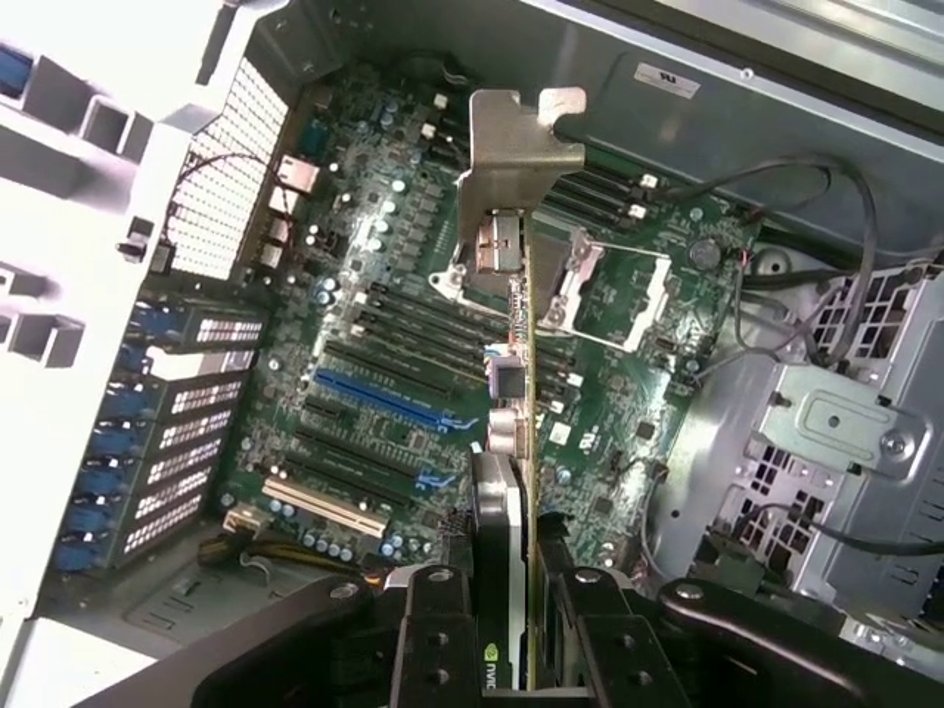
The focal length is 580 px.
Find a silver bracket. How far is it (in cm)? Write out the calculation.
Location: (823, 416)
Edge pixels: (772, 399), (917, 452)
Size in the image = √((917 − 772)² + (452 − 399)²) = 154 px
Real size ≈ 8.7 cm
Depth = focal length × real size / size in the image = 580 × 8.7 / 154 = 32.8 cm
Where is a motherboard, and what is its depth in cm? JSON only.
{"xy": [365, 416], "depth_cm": 39.5}
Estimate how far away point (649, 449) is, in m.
0.39
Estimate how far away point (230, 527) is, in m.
0.38
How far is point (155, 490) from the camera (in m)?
0.32
